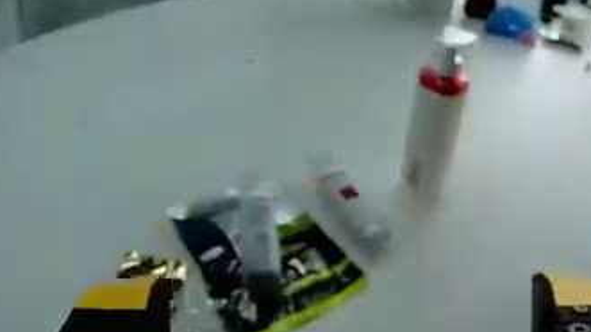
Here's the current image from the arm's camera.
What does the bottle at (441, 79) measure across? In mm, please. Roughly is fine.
Best guess: 43 mm.
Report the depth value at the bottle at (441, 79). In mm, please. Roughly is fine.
I'd say 305 mm.
